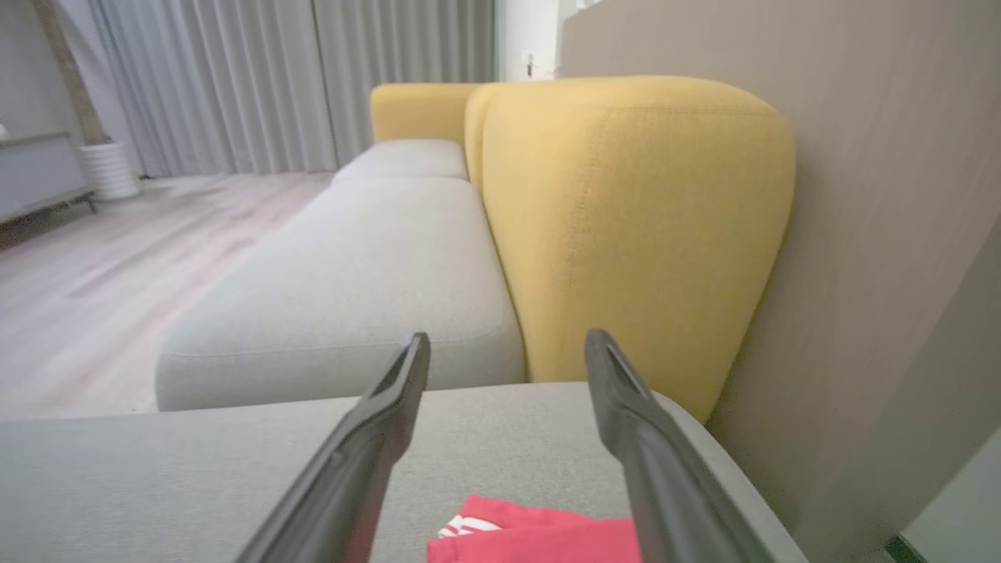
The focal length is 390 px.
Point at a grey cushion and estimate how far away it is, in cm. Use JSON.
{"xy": [377, 270], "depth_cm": 71.5}
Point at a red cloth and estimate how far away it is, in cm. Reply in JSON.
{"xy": [554, 536], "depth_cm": 25.4}
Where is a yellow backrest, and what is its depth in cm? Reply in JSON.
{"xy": [641, 163], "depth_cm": 42.2}
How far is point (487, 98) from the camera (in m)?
1.437
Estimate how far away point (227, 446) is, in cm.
35.5
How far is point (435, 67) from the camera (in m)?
3.191
